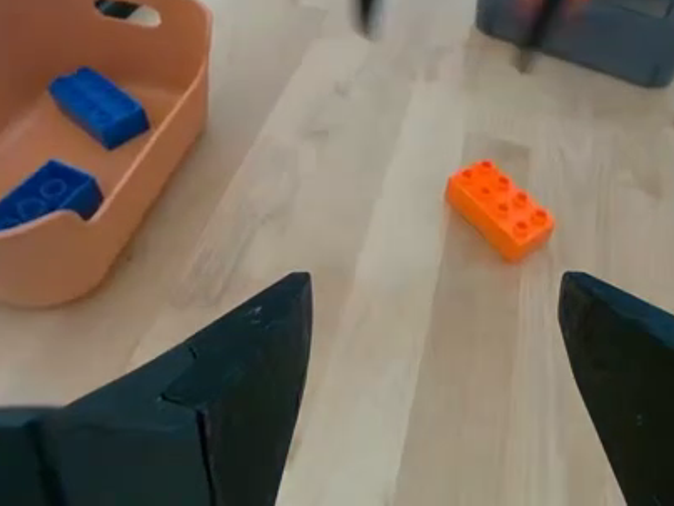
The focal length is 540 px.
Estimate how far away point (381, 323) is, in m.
0.291
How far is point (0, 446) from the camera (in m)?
0.036
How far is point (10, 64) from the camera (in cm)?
34.6
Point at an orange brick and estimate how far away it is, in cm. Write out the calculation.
Position in the image: (501, 209)
Edge pixels: (459, 170), (539, 248)
Apparent span = √((539 − 459)² + (248 − 170)²) = 112 px
Actual span ≈ 6.9 cm
Depth = focal length × actual span / apparent span = 540 × 6.9 / 112 = 33.3 cm
